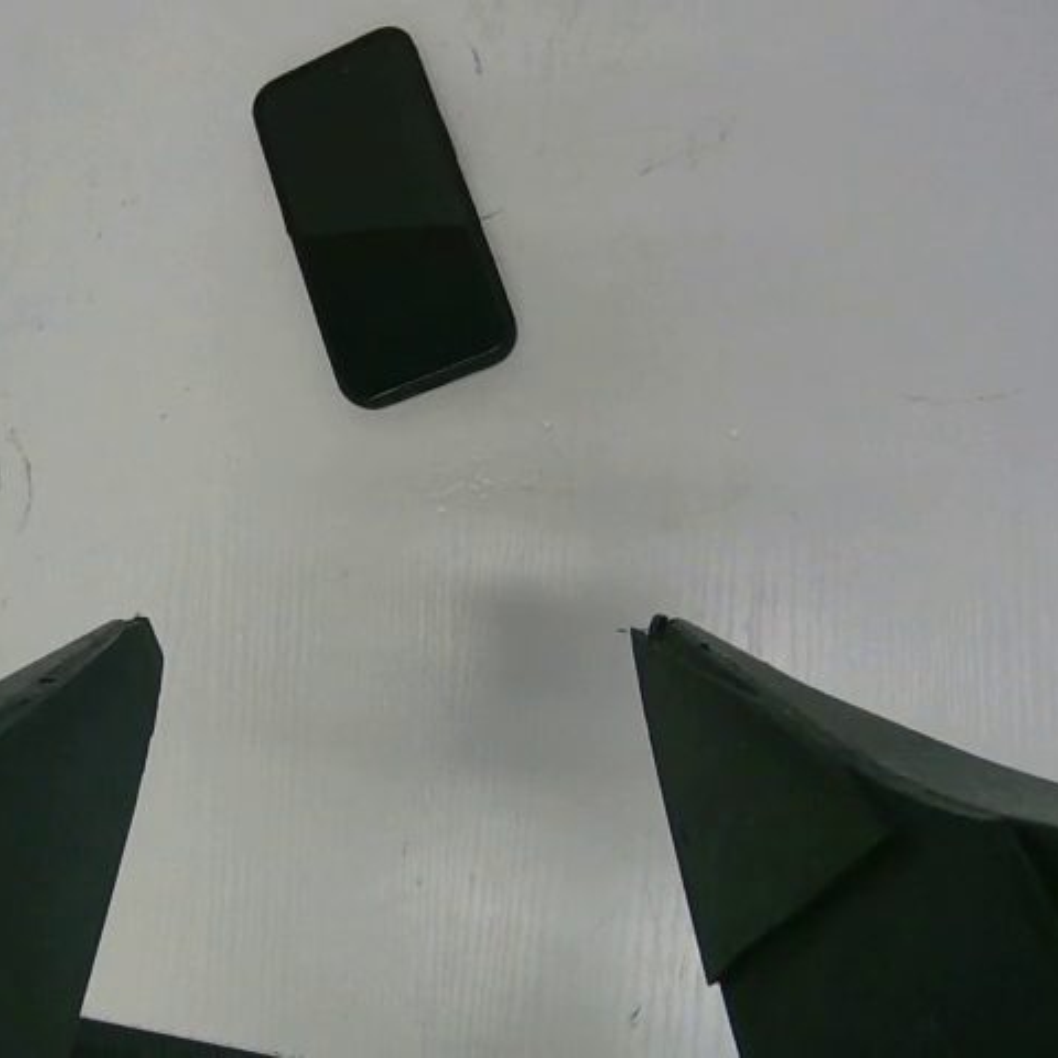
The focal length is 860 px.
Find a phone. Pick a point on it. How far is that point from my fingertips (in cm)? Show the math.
Where the fingertips would meet: pixel (396, 637), depth ~ 14.9 cm
Phone: pixel (408, 298), depth ~ 34.4 cm
Forward = object depth - fingertip depth = 34.4 - 14.9 = 19.5 cm
Right of the fingertips ~ 0.3 cm
Down from the fingertips ~ -11.3 cm
Distance = sqrt(forward**2 + right**2 + down**2) = sqrt(19.5**2 + 0.3**2 + (-11.3)**2) = 22.5 cm
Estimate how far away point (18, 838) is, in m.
0.10
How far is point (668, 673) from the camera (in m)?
0.13
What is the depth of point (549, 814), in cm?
32.3
